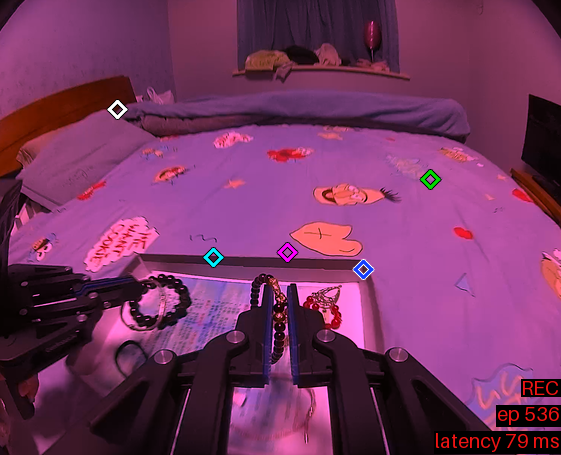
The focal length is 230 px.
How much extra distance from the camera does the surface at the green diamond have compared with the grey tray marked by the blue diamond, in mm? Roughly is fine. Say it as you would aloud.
Two hundred twenty-two millimetres.
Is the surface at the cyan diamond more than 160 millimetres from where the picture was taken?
Yep.
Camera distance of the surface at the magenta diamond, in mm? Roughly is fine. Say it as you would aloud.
Two hundred ninety-eight millimetres.
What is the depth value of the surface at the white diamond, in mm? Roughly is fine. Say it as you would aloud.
One thousand one hundred seventy-four millimetres.
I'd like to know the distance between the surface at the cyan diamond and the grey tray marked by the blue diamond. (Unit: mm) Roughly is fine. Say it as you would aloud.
One hundred sixty-six millimetres.
